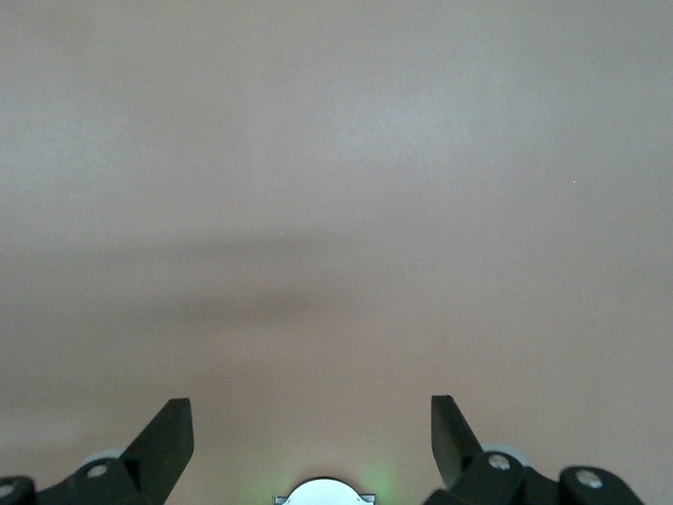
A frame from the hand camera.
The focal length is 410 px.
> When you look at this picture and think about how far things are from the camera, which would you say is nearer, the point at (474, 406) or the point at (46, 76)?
the point at (46, 76)
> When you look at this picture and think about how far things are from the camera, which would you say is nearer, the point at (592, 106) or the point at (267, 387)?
the point at (592, 106)
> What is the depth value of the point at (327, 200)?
64.0 cm
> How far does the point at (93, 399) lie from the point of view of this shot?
71.9 cm
